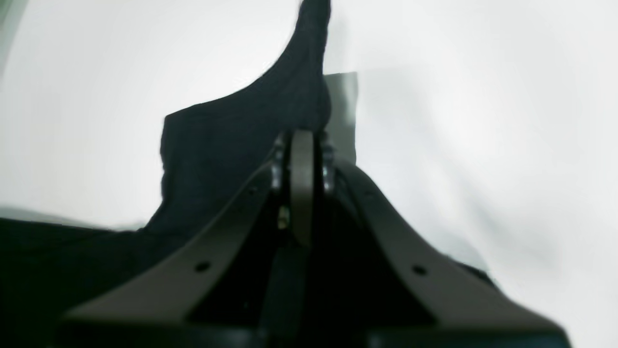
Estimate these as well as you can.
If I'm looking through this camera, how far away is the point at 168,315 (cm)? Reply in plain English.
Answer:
I'd estimate 4.6 cm.
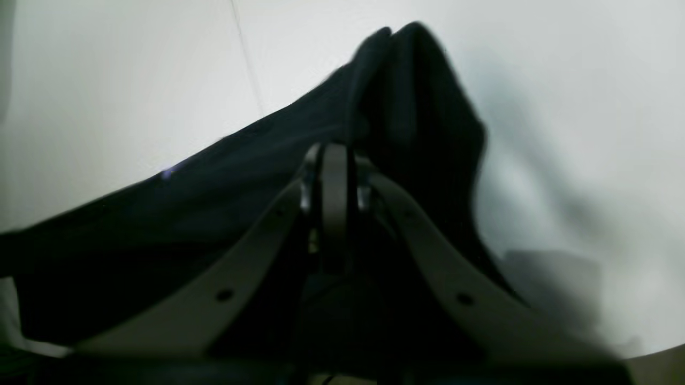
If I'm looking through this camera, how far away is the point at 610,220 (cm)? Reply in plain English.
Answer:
I'd estimate 16.9 cm.
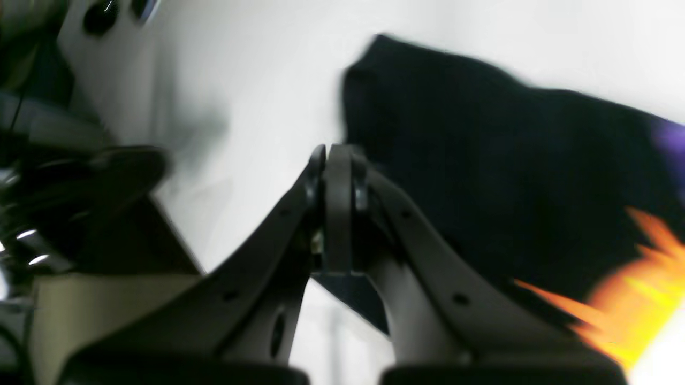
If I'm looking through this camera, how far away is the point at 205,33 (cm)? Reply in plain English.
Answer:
I'd estimate 42.7 cm.
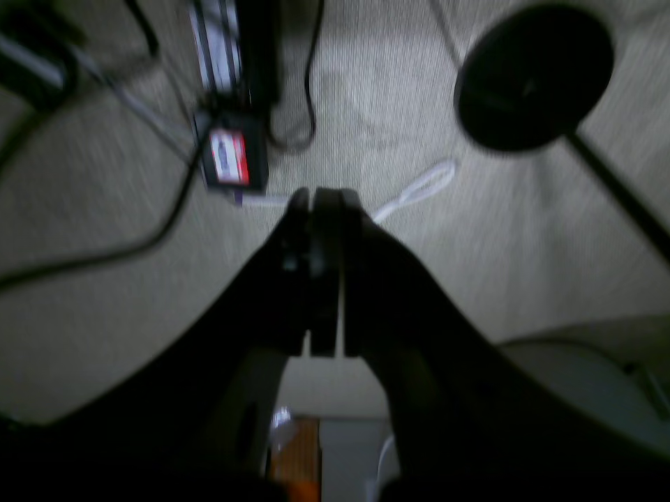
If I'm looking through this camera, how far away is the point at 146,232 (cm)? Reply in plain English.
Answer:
I'd estimate 74.5 cm.
